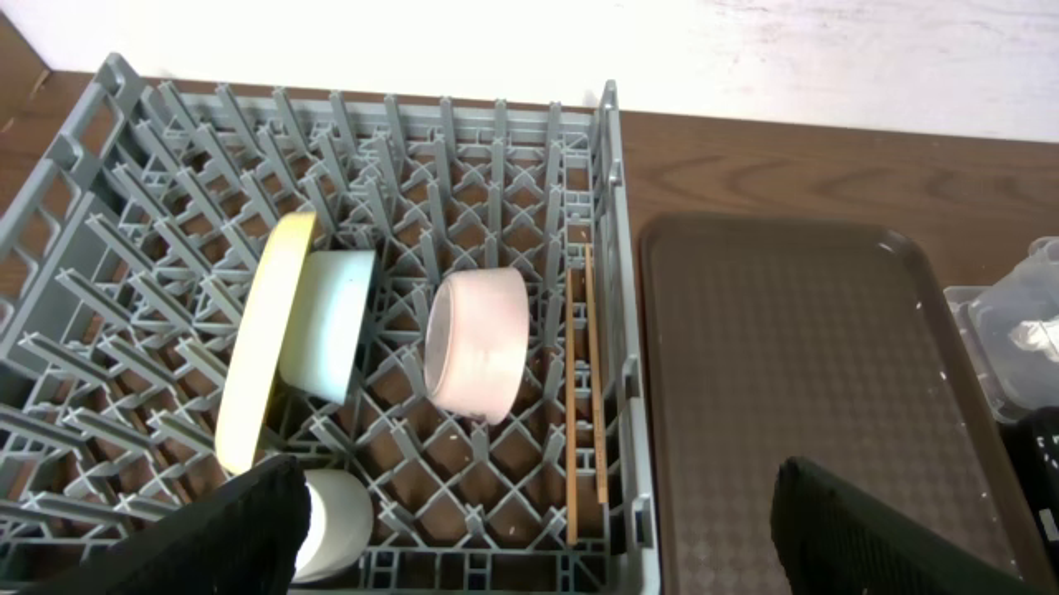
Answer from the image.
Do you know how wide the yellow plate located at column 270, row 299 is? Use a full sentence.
A grasp on the yellow plate located at column 270, row 299 requires a jaw opening of about 0.023m.
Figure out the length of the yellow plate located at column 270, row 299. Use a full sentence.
The physical length of the yellow plate located at column 270, row 299 comes to roughly 0.153m.
